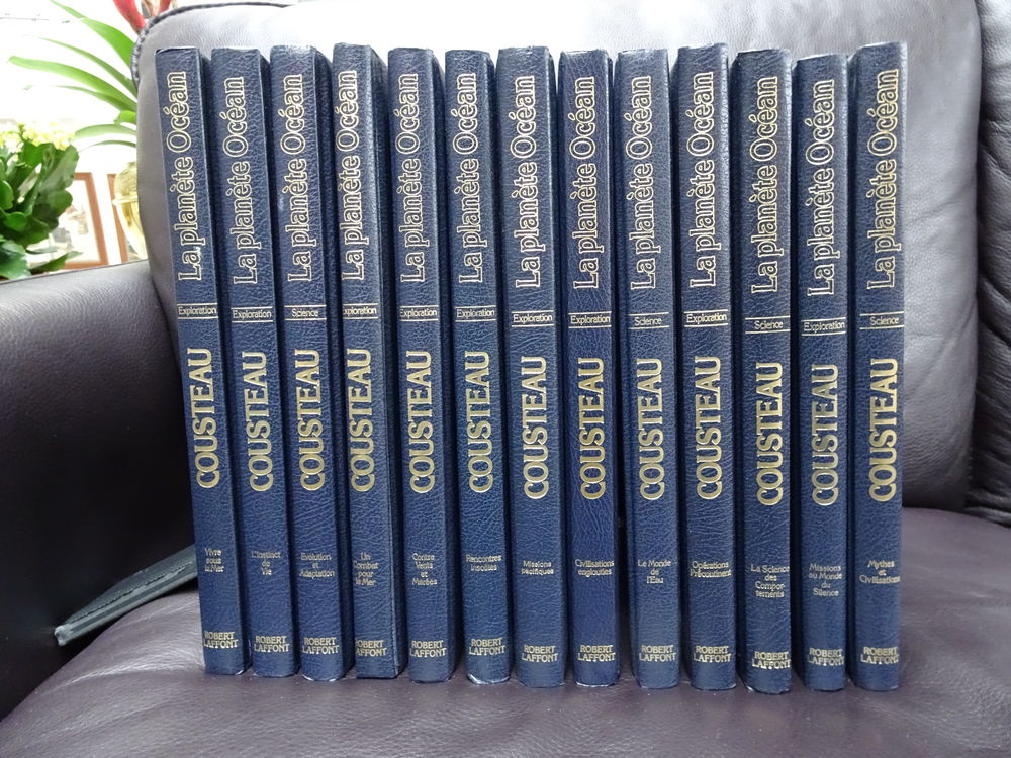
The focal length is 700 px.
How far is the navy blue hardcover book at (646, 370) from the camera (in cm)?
41.8
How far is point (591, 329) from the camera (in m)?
0.408
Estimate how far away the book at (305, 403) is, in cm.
42.1
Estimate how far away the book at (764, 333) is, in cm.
41.7
